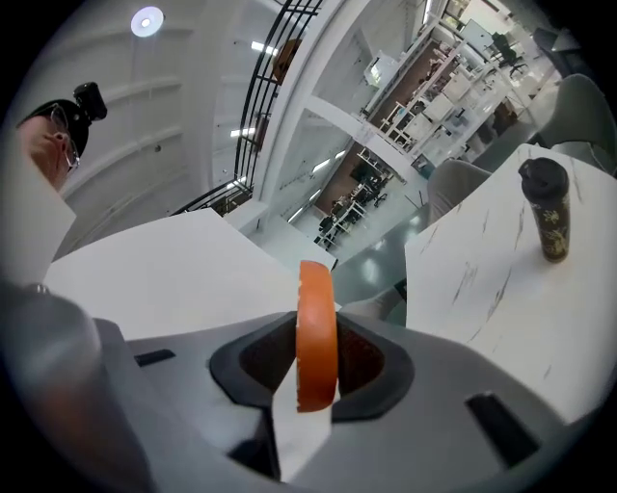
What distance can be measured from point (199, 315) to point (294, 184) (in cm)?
434.6

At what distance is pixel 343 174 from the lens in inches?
223.84

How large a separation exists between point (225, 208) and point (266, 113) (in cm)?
244.8

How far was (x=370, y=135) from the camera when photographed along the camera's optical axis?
1620 mm

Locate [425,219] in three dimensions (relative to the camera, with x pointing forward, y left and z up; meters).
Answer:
(1.831, -1.682, 0.374)

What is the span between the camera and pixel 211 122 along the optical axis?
2.717 m

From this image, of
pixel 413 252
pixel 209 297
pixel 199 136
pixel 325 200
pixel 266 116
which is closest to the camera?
pixel 413 252

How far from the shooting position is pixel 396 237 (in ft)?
7.651

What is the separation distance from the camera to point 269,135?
2.122 m

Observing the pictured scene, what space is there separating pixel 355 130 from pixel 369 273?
7.283ft

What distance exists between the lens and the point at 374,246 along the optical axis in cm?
292.5

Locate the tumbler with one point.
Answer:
[547,221]

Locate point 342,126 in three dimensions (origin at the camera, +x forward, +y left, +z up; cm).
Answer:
(170.0, -43.3, 164.7)

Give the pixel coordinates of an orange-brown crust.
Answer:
[316,332]

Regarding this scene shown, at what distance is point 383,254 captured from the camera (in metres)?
2.395

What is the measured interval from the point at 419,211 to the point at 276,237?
3.901 metres

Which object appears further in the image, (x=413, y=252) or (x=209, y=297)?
(x=209, y=297)

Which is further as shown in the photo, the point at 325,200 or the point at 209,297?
the point at 325,200

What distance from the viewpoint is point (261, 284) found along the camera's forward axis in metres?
1.067
